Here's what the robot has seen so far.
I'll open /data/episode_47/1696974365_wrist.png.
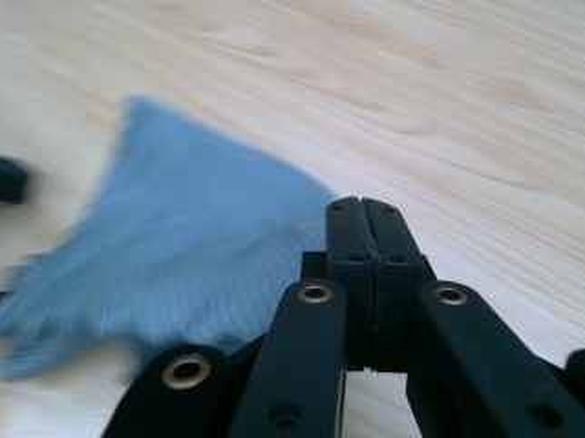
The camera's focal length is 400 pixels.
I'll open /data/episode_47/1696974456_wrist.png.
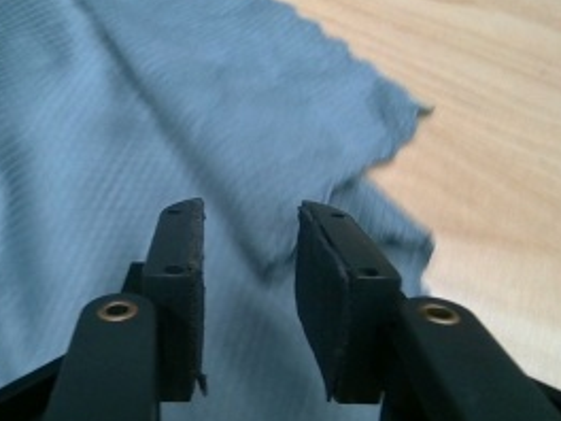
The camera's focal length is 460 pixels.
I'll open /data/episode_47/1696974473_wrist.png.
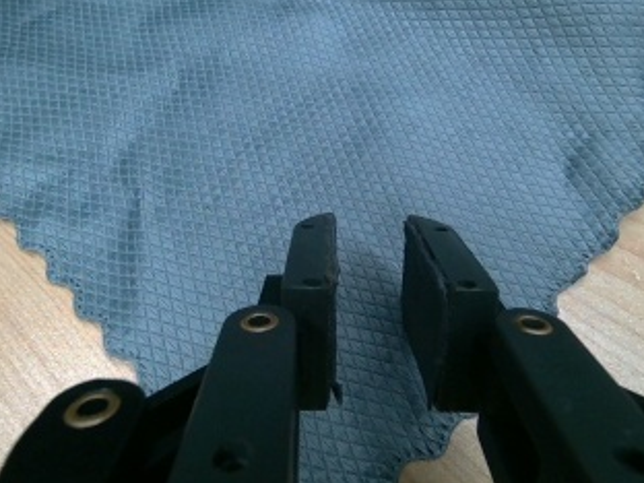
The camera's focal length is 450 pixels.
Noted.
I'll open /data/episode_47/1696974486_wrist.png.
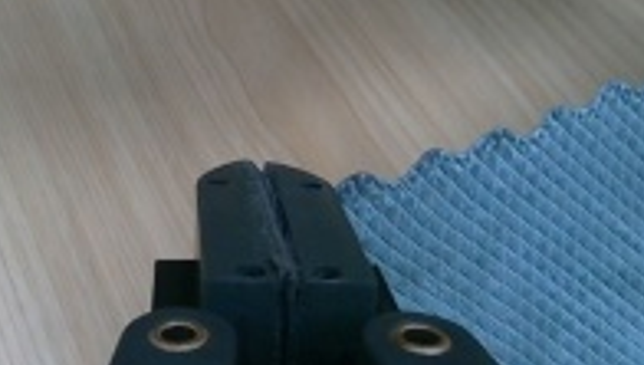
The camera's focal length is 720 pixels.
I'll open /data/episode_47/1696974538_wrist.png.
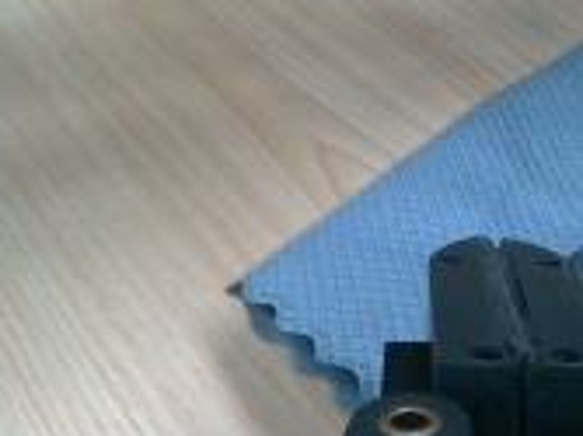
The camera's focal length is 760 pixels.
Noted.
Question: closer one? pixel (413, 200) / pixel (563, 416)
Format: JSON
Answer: {"estimate": "pixel (563, 416)"}

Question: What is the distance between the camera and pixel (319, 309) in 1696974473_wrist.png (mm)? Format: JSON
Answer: {"estimate_mm": 72}

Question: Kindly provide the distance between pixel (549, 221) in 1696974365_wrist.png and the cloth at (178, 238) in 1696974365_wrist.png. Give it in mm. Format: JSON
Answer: {"estimate_mm": 179}

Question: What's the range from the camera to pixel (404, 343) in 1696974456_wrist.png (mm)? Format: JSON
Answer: {"estimate_mm": 68}

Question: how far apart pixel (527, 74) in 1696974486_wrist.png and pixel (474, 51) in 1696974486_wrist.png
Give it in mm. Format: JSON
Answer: {"estimate_mm": 15}

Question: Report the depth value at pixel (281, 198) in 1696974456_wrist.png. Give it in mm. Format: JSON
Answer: {"estimate_mm": 129}

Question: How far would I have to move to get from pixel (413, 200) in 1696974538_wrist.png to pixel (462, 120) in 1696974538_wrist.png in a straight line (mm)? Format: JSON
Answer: {"estimate_mm": 35}

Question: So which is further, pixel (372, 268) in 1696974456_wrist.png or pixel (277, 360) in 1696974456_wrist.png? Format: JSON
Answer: {"estimate": "pixel (277, 360) in 1696974456_wrist.png"}

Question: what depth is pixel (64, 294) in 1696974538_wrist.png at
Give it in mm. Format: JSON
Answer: {"estimate_mm": 193}

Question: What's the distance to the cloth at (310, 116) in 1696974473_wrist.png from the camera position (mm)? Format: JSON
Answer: {"estimate_mm": 136}

